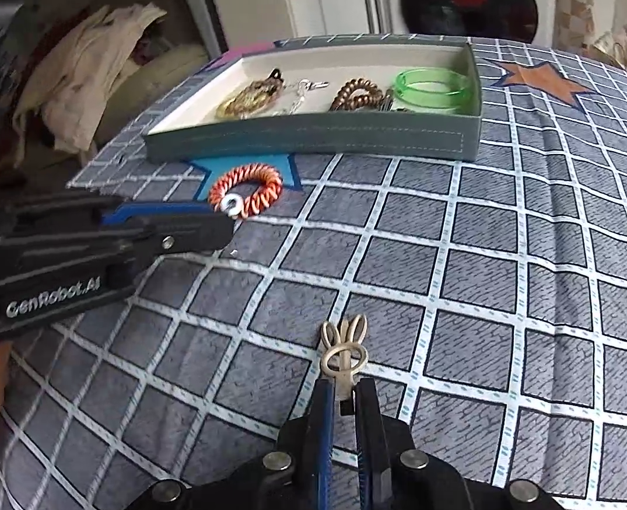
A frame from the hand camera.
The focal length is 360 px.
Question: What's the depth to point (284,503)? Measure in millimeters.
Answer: 62 mm or so.

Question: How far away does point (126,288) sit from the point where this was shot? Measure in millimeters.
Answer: 108 mm or so.

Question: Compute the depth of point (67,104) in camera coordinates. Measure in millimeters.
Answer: Its depth is about 930 mm.

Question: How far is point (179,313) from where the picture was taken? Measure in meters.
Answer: 0.189 m, roughly.

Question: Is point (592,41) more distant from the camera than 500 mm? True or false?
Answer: true

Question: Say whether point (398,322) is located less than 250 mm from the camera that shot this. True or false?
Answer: true

